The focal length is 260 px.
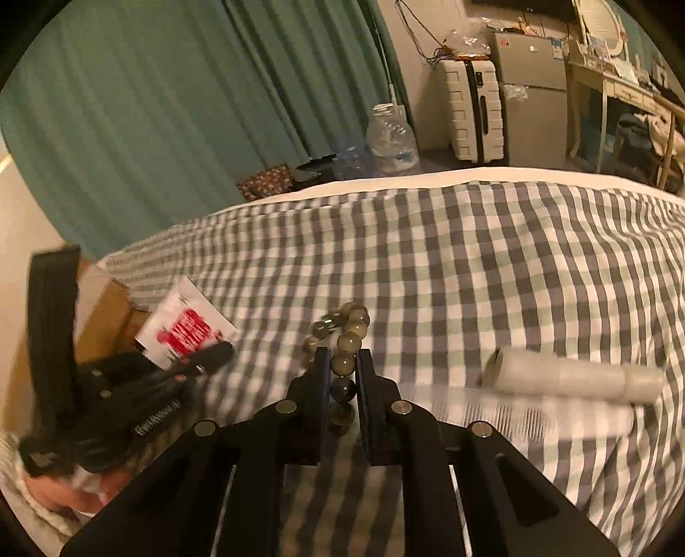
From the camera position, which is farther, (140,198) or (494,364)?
(140,198)

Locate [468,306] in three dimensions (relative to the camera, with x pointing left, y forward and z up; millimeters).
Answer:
(-74, 142, -11)

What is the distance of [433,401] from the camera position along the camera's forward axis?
120 mm

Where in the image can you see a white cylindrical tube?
(573, 378)

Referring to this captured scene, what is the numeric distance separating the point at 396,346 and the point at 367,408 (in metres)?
0.073

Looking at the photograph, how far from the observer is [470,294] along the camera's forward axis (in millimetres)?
144

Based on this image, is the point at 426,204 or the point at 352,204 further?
the point at 352,204

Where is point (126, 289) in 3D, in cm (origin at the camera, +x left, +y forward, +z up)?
(23.1, 21.2, -0.2)

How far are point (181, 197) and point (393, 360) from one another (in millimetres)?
1130

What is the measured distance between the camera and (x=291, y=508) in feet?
0.341

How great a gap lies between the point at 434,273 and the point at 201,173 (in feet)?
4.017

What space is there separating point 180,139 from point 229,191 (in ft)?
1.254

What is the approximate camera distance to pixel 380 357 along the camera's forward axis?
146 millimetres

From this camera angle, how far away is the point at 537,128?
87.9cm

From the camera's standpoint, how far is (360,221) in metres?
0.202

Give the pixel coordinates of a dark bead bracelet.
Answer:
(347, 338)

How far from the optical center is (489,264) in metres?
0.144

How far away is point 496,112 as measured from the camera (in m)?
0.909

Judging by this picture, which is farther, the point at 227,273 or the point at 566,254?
the point at 227,273
